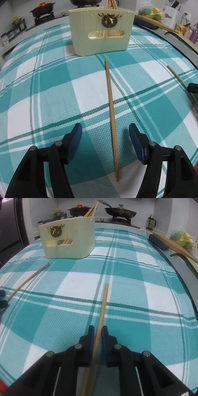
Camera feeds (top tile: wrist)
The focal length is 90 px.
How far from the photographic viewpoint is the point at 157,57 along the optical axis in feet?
0.79

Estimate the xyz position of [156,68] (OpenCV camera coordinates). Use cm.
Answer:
(15.1, -8.1, 20.6)

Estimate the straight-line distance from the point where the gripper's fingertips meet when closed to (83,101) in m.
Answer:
0.05

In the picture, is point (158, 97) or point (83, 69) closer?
point (158, 97)

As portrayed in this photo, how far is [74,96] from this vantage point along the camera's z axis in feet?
0.52

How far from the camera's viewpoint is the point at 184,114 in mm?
135

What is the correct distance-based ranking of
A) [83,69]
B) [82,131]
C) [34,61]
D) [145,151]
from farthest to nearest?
[34,61] → [83,69] → [82,131] → [145,151]

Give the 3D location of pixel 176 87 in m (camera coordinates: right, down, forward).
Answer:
(0.189, -0.029, 0.173)

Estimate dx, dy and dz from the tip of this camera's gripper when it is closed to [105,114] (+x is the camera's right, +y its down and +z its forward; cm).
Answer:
(0.2, -1.3, 1.3)

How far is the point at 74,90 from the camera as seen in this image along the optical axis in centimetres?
16.7

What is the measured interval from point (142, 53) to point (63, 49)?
9.68 inches

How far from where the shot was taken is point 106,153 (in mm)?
111

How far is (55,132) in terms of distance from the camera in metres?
0.13

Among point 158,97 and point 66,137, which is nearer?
point 66,137

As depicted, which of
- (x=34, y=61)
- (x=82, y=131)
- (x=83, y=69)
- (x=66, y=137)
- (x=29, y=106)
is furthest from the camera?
(x=34, y=61)

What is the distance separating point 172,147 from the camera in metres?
0.10

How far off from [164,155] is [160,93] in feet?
0.47

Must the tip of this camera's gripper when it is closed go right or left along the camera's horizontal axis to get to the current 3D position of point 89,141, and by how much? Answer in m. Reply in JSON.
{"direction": "left", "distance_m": 0.022}

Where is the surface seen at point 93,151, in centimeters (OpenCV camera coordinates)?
(-0.9, 7.0, 11.4)

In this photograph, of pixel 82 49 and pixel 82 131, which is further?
pixel 82 49

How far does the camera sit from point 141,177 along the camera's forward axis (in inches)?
3.42

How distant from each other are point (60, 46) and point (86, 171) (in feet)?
1.14

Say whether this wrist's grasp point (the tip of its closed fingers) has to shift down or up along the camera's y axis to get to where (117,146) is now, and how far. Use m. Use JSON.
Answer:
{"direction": "down", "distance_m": 0.028}

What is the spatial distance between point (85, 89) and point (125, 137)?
10.5cm

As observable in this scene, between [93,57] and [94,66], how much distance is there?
0.03 meters

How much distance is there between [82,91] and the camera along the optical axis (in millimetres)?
165

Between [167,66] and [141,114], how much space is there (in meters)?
0.20
